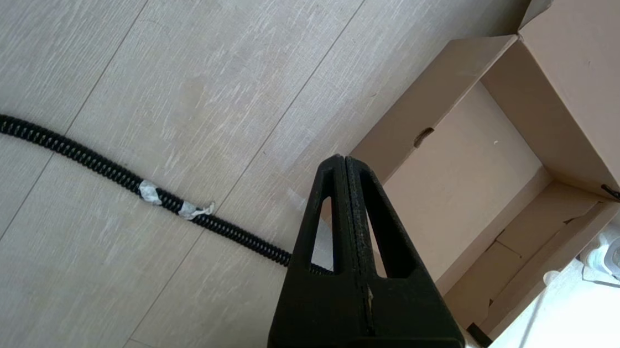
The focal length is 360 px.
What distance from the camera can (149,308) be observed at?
0.395m

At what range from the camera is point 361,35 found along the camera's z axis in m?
0.373

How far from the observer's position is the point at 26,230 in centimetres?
32.9

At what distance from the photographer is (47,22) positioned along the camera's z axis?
0.285m

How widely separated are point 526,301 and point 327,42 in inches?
16.12

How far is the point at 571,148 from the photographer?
456 millimetres

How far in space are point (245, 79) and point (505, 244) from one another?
437mm

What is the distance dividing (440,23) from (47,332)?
1.745ft

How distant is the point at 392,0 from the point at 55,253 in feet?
1.376

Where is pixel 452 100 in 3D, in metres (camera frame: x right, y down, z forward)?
(0.137, -0.072, 0.347)

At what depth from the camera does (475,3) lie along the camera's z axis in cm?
40.1

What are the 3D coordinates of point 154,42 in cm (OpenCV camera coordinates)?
(-13.6, -11.5, 31.4)

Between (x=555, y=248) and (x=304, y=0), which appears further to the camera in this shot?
(x=555, y=248)

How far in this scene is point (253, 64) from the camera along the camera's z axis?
34.9cm

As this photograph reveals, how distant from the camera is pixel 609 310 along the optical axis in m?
0.669

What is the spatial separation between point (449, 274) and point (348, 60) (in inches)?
13.82

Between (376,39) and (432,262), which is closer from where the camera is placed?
(376,39)

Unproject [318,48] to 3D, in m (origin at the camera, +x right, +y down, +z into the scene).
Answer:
(0.008, -0.126, 0.363)

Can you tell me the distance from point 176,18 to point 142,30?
0.030m

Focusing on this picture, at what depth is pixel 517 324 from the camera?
618 mm

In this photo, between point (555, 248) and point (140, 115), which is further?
point (555, 248)
